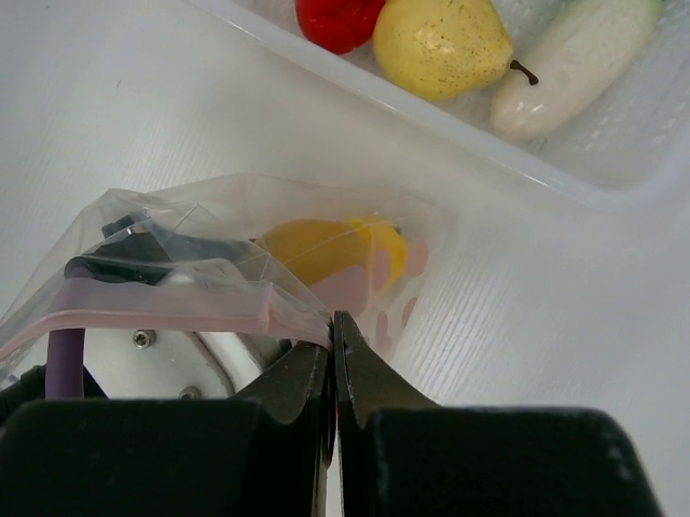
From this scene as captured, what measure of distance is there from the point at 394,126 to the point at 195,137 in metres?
0.162

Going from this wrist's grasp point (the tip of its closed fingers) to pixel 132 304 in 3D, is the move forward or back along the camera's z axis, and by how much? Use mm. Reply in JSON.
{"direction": "back", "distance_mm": 42}

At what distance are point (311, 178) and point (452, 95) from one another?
12.5 centimetres

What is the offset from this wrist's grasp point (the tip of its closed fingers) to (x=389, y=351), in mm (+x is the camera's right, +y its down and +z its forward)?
(40, 53, 195)

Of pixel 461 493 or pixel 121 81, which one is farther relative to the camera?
pixel 121 81

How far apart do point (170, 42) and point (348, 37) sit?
0.517 feet

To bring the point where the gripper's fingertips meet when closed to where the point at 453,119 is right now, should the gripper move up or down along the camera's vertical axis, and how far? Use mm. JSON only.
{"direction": "up", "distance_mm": 99}

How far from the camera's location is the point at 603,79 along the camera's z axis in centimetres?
27.2

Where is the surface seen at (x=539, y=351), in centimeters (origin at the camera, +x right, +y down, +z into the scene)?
(15.7, 7.3, 33.9)

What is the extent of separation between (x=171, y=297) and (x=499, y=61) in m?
0.247

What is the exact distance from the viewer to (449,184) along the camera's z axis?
33.4 centimetres

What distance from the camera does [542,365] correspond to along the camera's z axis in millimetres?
340

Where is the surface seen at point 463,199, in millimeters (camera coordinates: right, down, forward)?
(93, -49, 334)

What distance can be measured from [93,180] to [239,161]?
129 millimetres

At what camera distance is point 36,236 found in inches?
14.26

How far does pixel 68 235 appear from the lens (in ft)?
1.161

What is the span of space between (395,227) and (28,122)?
323mm

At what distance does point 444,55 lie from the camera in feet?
0.842

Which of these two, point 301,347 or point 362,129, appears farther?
point 362,129

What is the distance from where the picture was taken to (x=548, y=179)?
0.232 metres

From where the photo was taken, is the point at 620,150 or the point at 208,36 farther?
the point at 208,36

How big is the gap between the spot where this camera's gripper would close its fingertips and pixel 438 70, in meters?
0.191

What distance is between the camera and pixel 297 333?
11.2 cm

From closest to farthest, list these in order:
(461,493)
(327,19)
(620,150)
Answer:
(461,493) → (327,19) → (620,150)

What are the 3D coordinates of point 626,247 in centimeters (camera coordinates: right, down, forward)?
(22.1, -1.2, 32.8)

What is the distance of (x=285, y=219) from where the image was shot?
1.116 feet

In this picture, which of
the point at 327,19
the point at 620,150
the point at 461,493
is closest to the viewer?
the point at 461,493
